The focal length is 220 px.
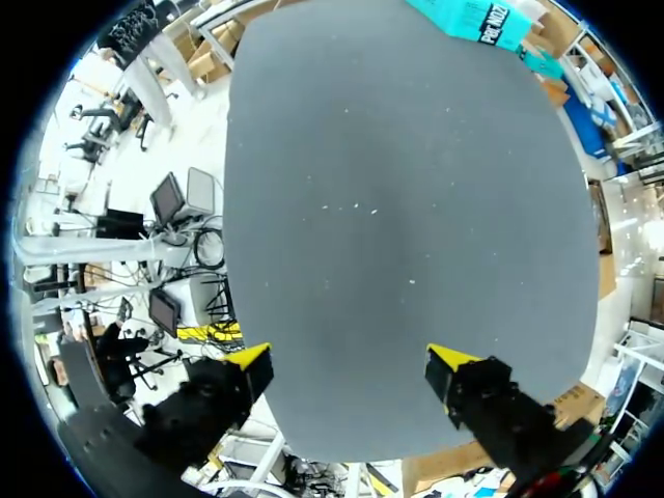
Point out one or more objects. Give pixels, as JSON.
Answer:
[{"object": "shoebox", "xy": [478, 16]}]

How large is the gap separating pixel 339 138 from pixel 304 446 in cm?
50.0

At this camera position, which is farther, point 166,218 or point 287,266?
point 166,218

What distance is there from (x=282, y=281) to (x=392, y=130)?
25.5cm

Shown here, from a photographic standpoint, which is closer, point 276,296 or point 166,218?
point 276,296

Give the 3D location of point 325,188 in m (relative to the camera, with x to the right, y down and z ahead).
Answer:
(-0.027, -0.098, 0.265)

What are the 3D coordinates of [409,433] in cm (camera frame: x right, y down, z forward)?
(10.2, 27.0, 26.2)

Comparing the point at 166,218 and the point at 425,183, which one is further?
the point at 166,218

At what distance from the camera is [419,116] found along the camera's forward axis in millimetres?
248

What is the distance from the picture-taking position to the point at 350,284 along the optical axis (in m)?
0.265

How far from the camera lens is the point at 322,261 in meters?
0.268

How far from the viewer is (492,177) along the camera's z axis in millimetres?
240

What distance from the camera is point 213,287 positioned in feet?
3.026

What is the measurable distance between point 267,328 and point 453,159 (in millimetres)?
347

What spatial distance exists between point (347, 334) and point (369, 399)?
0.109 m

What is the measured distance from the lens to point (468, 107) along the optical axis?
0.780ft

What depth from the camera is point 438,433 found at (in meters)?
0.258

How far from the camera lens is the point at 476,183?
0.798 feet
